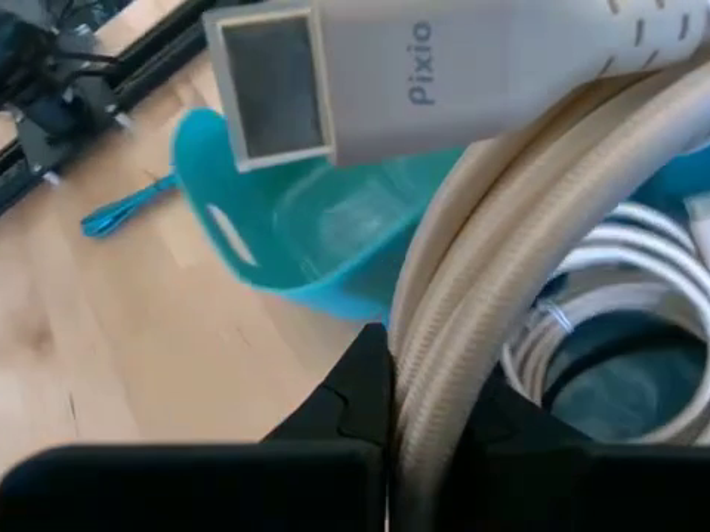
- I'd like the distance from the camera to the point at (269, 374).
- The camera is 37.3 cm from the point at (269, 374).
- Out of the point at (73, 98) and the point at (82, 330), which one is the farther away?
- The point at (73, 98) is the farther one.
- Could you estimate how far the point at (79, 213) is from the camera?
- 51.9 cm, roughly.
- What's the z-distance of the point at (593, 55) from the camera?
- About 6.5 cm from the camera.
